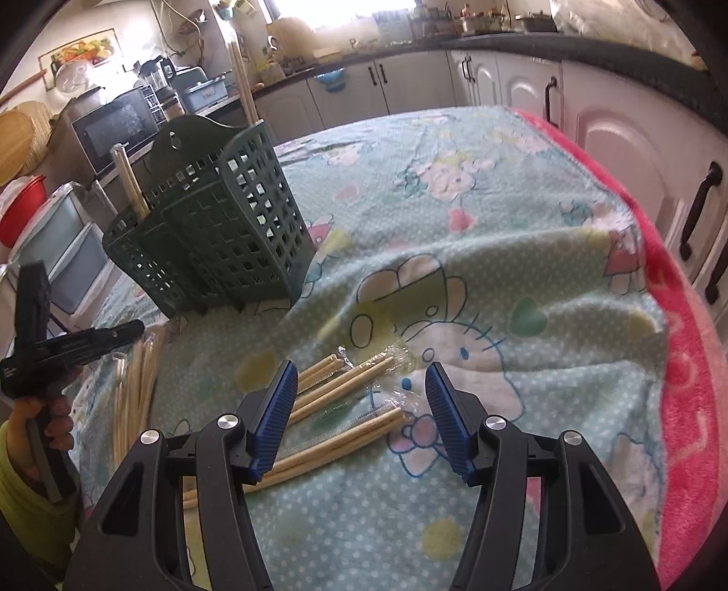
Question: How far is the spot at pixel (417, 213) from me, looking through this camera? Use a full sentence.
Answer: In this image, the depth of the spot at pixel (417, 213) is roughly 235 mm.

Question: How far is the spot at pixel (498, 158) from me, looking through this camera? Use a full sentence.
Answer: In this image, the depth of the spot at pixel (498, 158) is roughly 273 mm.

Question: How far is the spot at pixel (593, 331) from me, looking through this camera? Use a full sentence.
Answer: In this image, the depth of the spot at pixel (593, 331) is roughly 120 mm.

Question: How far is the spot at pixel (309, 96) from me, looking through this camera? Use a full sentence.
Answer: In this image, the depth of the spot at pixel (309, 96) is roughly 1336 mm.

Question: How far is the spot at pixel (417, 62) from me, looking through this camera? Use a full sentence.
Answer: In this image, the depth of the spot at pixel (417, 62) is roughly 1120 mm.

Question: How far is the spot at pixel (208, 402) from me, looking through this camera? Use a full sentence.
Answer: In this image, the depth of the spot at pixel (208, 402) is roughly 166 mm.

